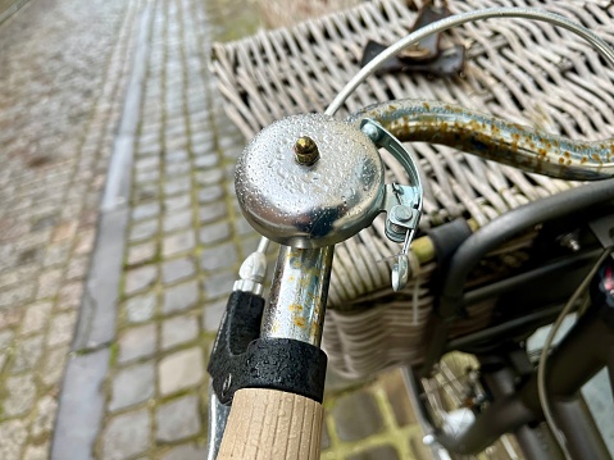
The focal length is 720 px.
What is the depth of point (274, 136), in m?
0.261
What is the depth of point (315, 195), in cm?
25.0
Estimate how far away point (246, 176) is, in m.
0.258
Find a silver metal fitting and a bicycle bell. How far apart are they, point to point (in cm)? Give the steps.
Silver metal fitting: at (253, 271), depth ≈ 33.1 cm
Bicycle bell: at (309, 181), depth ≈ 25.1 cm
Difference across the image ≈ 4.4 cm
Depth difference = 33.1 − 25.1 = 8.0 cm
Straight-line distance = √(difference across the image² + depth difference²) = √(4.4² + 8.0²) = 9.1 cm
